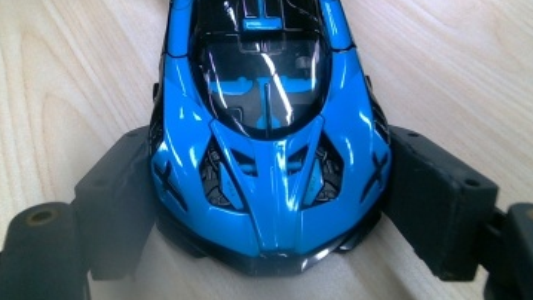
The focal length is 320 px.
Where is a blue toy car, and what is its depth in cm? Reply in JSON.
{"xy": [269, 135], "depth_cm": 7.7}
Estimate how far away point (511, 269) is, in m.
0.058
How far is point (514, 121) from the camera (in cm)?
12.0
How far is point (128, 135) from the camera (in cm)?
8.8
